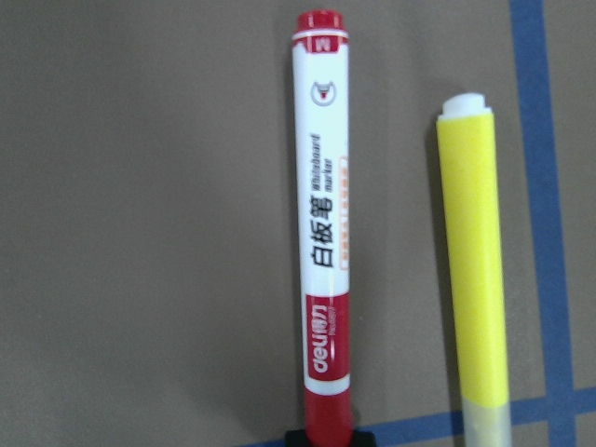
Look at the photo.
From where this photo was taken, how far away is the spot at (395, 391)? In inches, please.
approximately 6.1 in
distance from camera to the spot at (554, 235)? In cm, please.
approximately 14.4 cm
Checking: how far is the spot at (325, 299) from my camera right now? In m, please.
approximately 0.128 m
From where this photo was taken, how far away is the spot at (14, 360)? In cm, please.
approximately 15.0 cm
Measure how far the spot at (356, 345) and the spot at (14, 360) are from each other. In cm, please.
approximately 11.9 cm
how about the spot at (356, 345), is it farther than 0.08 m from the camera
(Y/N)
Y
